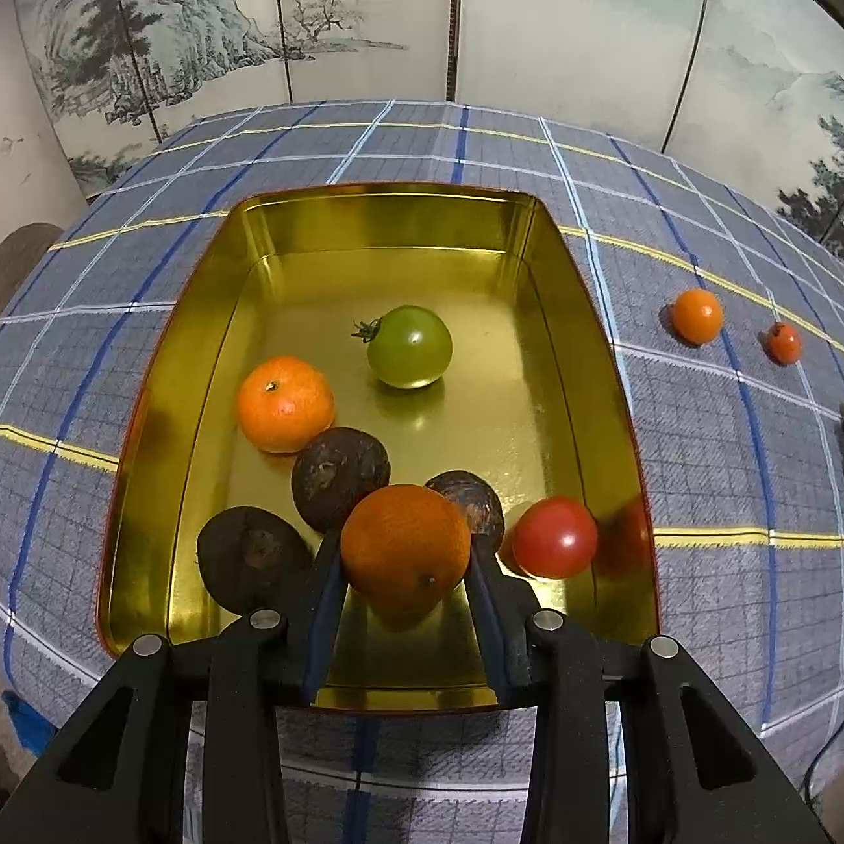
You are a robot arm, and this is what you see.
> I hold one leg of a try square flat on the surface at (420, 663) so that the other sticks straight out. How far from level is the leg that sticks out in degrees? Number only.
89
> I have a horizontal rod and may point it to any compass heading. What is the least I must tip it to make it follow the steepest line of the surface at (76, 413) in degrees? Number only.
0
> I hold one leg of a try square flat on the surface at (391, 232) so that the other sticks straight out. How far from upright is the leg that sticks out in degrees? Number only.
89
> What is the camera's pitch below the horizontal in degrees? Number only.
61
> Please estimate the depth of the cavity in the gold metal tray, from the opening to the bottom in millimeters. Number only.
45
